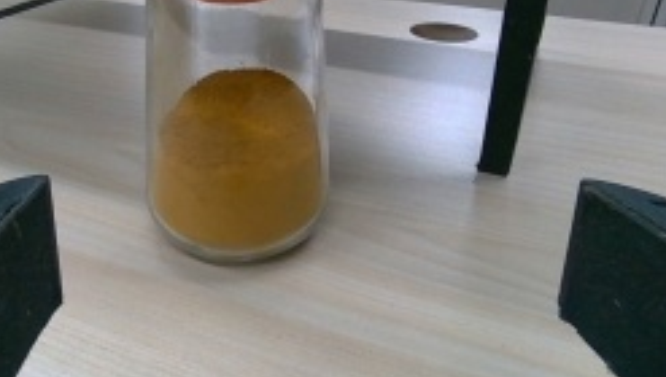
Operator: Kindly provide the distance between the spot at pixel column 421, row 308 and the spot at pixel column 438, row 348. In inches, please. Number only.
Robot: 0.8
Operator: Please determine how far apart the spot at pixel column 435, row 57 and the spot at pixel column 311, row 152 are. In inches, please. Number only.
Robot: 10.2
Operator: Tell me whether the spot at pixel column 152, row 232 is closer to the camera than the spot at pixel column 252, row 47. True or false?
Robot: false
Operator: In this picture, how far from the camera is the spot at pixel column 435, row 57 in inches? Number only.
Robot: 18.0
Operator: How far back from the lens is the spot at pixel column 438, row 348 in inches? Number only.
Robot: 8.2
